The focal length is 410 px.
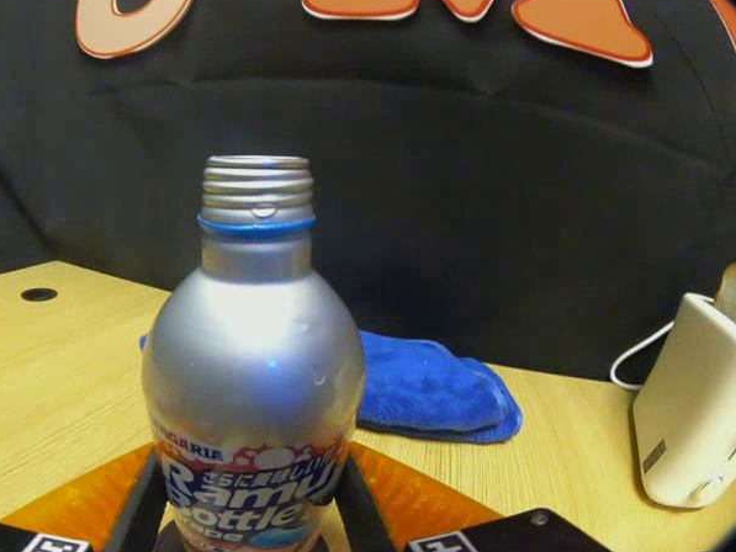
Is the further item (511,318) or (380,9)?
(511,318)

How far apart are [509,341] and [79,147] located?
2.066ft

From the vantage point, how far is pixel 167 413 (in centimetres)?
7.9

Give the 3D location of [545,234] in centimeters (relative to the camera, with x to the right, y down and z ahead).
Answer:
(18.2, -4.5, 36.9)

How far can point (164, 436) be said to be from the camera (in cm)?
8.3

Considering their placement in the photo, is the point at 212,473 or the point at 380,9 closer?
the point at 212,473

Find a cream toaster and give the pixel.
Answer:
(707,403)

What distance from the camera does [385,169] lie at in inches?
14.88

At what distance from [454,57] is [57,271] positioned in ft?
2.152

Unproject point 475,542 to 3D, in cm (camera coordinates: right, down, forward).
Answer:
(3.3, 7.1, 7.3)

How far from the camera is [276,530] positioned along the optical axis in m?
0.098

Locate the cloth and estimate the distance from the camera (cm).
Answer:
[433,389], 29.2 cm

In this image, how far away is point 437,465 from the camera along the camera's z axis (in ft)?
0.850

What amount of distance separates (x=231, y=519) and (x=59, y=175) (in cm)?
60.8

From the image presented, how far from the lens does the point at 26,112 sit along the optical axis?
1.348ft

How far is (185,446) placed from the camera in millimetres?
80

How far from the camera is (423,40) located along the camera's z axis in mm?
317

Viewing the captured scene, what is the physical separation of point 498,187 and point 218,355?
34.6 centimetres

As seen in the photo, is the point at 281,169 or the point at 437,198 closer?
the point at 281,169
